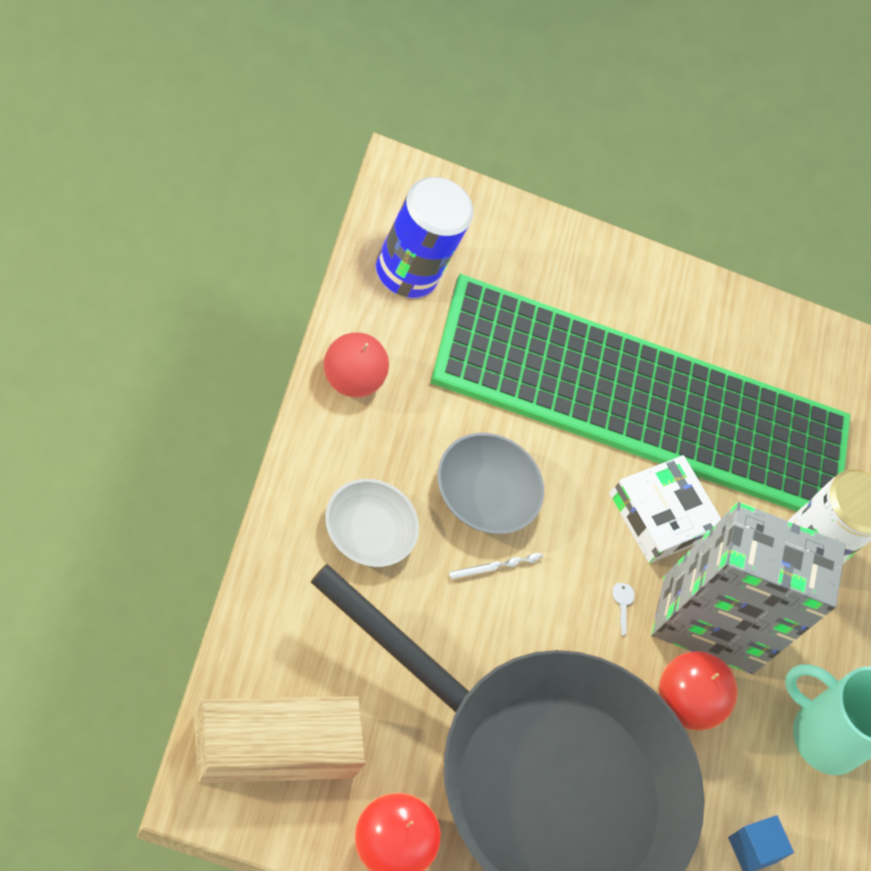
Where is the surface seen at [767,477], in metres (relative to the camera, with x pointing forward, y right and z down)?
(1.828, 0.331, 0.042)

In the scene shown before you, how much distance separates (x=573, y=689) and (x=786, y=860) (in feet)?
0.806

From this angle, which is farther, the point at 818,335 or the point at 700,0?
the point at 700,0

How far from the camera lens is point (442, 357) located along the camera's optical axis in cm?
178.4

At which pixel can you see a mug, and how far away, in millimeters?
(829, 721), 1658 millimeters

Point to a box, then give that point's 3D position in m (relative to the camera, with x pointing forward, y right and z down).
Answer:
(665, 509), at (1.757, 0.220, 0.070)

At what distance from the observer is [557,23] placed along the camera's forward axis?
2962 millimetres

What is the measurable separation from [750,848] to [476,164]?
1411 mm

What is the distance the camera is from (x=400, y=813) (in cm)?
150.4

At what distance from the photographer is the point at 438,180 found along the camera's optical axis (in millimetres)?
1745

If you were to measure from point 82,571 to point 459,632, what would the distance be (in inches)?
30.60

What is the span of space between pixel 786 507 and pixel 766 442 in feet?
0.227

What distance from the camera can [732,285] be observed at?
1952mm

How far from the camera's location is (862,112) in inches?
120.82

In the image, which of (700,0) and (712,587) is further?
(700,0)

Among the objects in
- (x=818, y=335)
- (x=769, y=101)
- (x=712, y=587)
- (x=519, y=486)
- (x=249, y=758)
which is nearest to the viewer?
(x=249, y=758)

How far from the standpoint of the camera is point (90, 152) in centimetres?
258.5

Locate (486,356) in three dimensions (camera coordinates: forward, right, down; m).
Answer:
(1.800, 0.050, -0.077)

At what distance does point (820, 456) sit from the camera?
185.8cm
